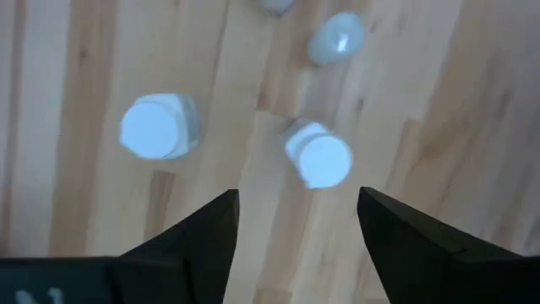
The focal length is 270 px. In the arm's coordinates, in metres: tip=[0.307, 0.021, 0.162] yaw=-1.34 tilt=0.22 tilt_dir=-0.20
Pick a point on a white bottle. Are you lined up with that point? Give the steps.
White bottle: pixel (336, 41)
Where the gripper would land: (269, 145)
Gap right in the image ≈ 0.046 m
Gap up in the image ≈ 0.087 m
Image right, in the arm's axes = (cos(yaw), sin(yaw)) = (cos(-1.34), sin(-1.34)) = (0.229, -0.973)
Image up, in the arm's axes = (-sin(yaw), cos(yaw)) = (0.973, 0.229)
Move = gap right × image right + gap up × image up = 0.046 × (0.229, -0.973) + 0.087 × (0.973, 0.229) = (0.095, -0.025) m
Target = tip + move = (0.307, 0.021) + (0.095, -0.025) = (0.402, -0.004) m
Distance to move = √(0.095² + (-0.025)²) = 0.098 m
Lined up (within 0.02 m)? 0.098 ≥ 0.02, so no
